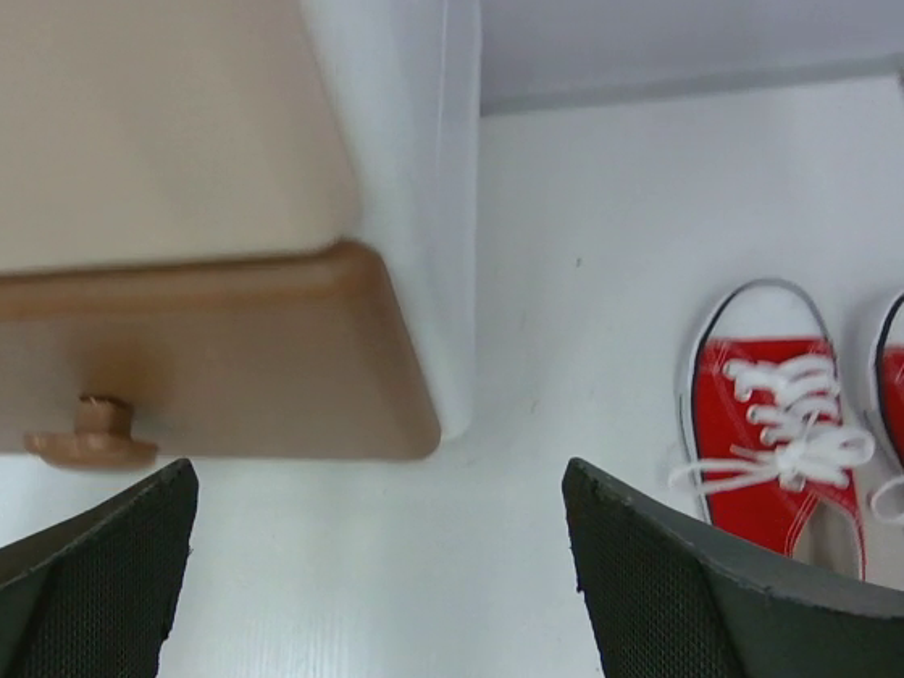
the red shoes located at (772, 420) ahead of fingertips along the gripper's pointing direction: 141 mm
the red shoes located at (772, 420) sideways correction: 231 mm to the right
